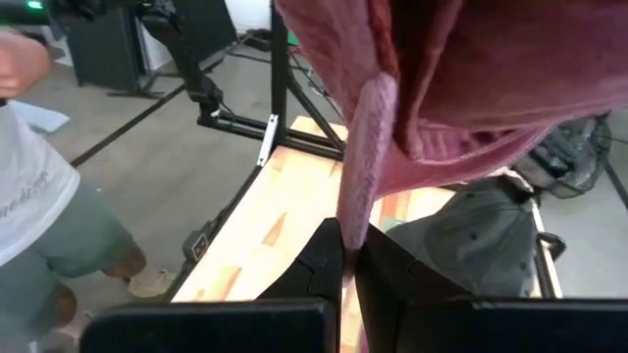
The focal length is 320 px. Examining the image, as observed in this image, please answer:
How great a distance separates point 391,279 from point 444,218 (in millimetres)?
430

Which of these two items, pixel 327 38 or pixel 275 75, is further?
pixel 275 75

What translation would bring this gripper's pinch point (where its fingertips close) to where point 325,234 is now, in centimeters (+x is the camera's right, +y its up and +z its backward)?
(-0.9, 0.2, 1.9)

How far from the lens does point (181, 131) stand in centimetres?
242.7

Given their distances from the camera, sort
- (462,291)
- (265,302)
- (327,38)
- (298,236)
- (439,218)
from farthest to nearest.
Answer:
(298,236), (439,218), (327,38), (462,291), (265,302)

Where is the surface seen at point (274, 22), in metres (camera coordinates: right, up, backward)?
(-0.108, 0.363, -0.746)

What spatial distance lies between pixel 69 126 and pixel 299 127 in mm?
2228

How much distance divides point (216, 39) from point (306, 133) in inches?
110.74

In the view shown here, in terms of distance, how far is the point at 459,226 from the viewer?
0.432m

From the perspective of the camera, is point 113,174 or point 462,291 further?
point 113,174

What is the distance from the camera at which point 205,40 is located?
315.2 centimetres

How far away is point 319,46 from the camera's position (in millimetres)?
85

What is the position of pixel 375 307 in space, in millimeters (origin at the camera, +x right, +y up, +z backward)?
(13, -31, -74)

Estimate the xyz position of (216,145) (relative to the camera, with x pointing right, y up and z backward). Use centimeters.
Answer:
(-76.4, 22.5, -233.8)

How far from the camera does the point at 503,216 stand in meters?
0.404

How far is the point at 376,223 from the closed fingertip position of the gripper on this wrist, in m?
0.707

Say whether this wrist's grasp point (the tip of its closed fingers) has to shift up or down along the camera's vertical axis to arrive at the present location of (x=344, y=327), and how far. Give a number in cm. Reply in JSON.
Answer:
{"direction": "down", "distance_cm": 26.8}

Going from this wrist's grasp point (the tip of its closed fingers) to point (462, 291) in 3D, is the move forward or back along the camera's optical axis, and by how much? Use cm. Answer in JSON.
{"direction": "back", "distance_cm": 4.8}

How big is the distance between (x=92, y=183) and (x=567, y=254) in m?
2.874

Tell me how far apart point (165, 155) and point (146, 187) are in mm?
325

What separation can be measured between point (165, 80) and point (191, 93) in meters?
2.406

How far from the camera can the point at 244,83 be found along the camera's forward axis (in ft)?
10.022

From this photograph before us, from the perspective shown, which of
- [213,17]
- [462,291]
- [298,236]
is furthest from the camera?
[213,17]

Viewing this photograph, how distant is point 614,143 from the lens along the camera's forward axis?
2712 millimetres

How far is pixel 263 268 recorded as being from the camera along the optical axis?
67.7 cm

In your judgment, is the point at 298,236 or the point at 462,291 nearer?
the point at 462,291

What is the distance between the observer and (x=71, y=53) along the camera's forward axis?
2643 mm
